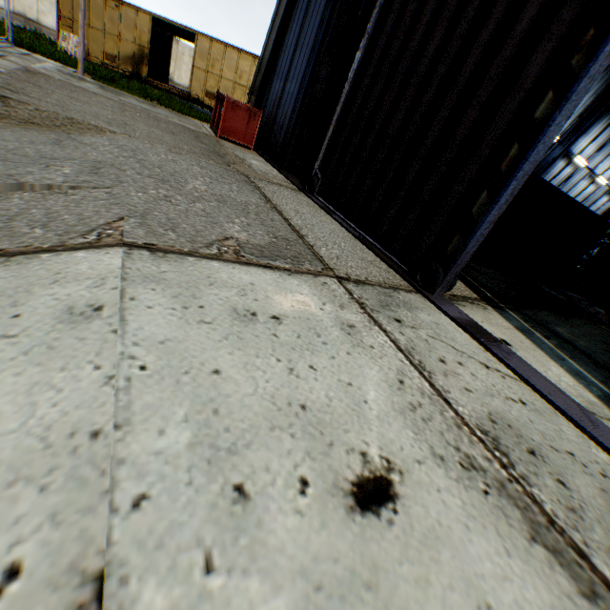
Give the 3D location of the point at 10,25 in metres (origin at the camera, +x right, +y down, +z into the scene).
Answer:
(-11.81, -11.24, 12.25)

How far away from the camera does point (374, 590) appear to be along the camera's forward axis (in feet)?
3.86

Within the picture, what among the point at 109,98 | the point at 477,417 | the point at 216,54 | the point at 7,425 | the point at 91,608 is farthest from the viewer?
the point at 216,54

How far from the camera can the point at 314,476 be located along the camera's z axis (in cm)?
147

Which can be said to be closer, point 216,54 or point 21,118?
point 21,118

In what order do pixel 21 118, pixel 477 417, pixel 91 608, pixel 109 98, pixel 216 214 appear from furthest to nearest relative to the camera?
pixel 109 98, pixel 21 118, pixel 216 214, pixel 477 417, pixel 91 608

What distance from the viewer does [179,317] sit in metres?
2.04

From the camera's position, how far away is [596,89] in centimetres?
1591

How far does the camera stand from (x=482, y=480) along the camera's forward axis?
1.87 meters

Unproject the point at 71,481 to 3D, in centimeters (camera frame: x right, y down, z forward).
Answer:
(-87, 66, 113)

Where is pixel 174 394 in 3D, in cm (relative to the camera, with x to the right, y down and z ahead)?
(-66, 45, 156)

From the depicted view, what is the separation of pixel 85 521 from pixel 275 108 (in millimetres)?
11704

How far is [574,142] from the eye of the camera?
18219mm

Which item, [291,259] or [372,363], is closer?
[372,363]

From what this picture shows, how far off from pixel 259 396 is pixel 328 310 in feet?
4.50

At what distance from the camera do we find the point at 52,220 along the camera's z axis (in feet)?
8.98

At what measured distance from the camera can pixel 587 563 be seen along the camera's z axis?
1655mm

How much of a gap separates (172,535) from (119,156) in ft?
16.6

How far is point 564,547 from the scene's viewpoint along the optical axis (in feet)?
5.53

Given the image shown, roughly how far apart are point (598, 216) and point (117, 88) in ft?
75.2

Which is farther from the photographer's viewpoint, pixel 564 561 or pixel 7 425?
pixel 564 561

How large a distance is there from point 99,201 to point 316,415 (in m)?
3.11

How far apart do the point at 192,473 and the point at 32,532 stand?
0.51m
